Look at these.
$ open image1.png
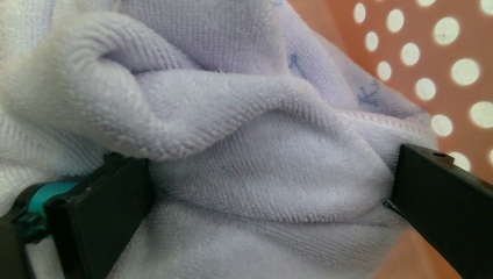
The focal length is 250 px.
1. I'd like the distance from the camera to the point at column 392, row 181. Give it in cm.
9.0 cm
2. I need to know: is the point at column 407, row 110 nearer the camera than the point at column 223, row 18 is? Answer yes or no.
No
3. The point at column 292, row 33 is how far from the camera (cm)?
8.8 cm
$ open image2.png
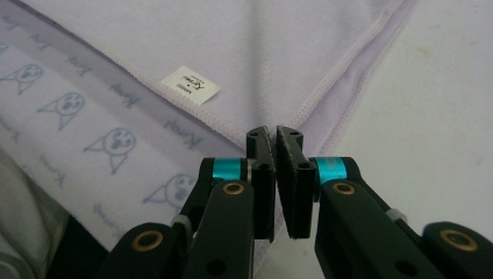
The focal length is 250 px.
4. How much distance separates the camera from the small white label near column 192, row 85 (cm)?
16.5 cm
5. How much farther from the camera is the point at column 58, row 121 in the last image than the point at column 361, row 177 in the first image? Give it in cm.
7.2 cm
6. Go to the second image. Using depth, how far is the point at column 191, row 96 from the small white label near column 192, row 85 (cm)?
1.1 cm
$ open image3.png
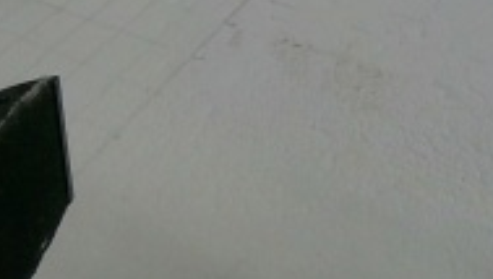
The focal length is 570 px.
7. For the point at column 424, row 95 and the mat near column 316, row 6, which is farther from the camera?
The mat near column 316, row 6
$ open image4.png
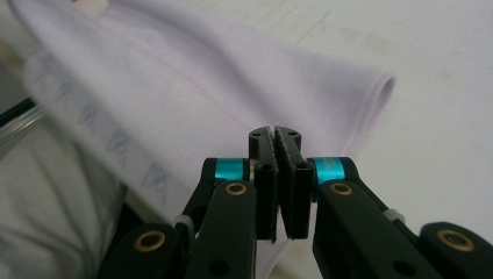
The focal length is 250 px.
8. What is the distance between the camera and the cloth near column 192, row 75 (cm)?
21.9 cm
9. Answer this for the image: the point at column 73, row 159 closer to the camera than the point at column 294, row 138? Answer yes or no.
No
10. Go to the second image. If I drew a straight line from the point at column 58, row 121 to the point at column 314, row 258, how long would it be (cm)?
16.5 cm
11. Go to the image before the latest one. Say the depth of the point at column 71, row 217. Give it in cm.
18.2 cm
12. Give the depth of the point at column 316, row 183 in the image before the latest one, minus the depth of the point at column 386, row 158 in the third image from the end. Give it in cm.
4.6 cm
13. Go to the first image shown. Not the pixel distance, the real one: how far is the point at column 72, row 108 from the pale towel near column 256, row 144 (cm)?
4.7 cm
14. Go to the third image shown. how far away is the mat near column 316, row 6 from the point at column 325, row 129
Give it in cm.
7.0 cm
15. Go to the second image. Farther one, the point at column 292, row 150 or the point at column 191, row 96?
The point at column 191, row 96
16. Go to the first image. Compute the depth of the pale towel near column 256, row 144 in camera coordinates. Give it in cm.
7.2 cm
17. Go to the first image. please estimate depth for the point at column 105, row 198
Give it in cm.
6.2 cm
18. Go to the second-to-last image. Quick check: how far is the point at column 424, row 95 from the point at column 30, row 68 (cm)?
15.7 cm
